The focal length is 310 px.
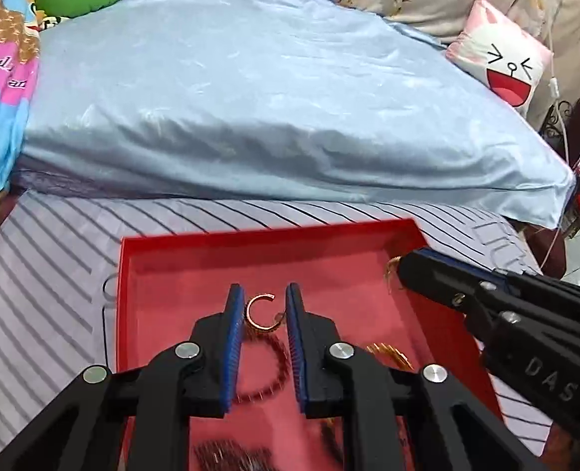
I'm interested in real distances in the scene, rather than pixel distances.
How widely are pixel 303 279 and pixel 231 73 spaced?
0.307 m

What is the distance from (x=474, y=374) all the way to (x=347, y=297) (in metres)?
0.127

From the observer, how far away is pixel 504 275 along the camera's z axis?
0.136 metres

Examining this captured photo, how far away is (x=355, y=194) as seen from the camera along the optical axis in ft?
1.379

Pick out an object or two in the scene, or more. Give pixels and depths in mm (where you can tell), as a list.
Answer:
- gold C-shaped open ring [260,312]
- light blue pillow [264,103]: 348 mm
- pink face cushion [503,58]: 724 mm
- red twisted bracelet [269,367]
- gold bracelet [390,352]
- red tray [264,237]: 224 mm

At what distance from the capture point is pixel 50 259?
8.05 inches

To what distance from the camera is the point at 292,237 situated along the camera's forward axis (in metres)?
0.233

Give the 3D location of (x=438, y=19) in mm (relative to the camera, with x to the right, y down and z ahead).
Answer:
(588, -794, 849)

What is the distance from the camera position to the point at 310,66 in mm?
457

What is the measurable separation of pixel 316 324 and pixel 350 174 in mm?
329

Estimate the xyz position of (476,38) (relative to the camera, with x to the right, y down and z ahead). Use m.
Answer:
(0.670, -0.657, 0.752)

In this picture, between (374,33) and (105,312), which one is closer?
(105,312)

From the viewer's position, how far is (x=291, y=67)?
1.432 feet

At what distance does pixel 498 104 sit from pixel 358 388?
0.995 meters

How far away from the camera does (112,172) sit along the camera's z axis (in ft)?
1.030

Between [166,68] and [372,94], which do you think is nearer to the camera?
[166,68]

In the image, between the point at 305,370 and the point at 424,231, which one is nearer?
the point at 305,370

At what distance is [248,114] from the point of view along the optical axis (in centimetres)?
32.5
